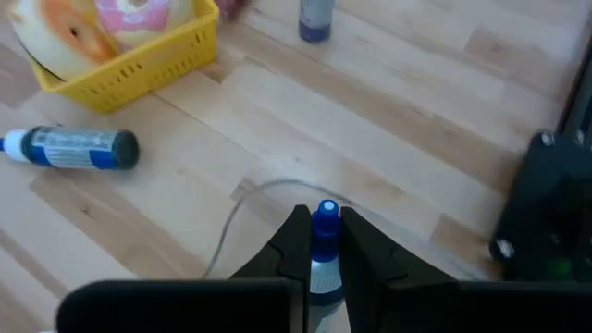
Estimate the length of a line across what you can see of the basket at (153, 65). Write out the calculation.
Real span ~ 13.8 cm
Edge pixels: (55, 92), (215, 32)
Span in pixels = sqrt((215 - 55)**2 + (92 - 32)**2) = 171 px
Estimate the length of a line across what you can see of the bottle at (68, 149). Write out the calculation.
Real span ~ 3.1 cm
Edge pixels: (68, 168), (70, 130)
Span in pixels = sqrt((70 - 68)**2 + (168 - 130)**2) = 38 px
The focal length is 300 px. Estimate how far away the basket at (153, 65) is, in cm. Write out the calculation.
Distance from the camera = focal length * real span / span in pixels = 300 * 13.8 / 171 = 24.2 cm
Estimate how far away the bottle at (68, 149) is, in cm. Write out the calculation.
Distance from the camera = focal length * real span / span in pixels = 300 * 3.1 / 38 = 24.5 cm
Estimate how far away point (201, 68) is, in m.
0.31
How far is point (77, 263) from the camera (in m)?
0.24
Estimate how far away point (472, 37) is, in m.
0.33
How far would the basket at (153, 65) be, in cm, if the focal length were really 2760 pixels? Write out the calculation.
Distance from the camera = focal length * real span / span in pixels = 2760 * 13.8 / 171 = 222.7 cm
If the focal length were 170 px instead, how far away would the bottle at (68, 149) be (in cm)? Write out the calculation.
Distance from the camera = focal length * real span / span in pixels = 170 * 3.1 / 38 = 13.9 cm
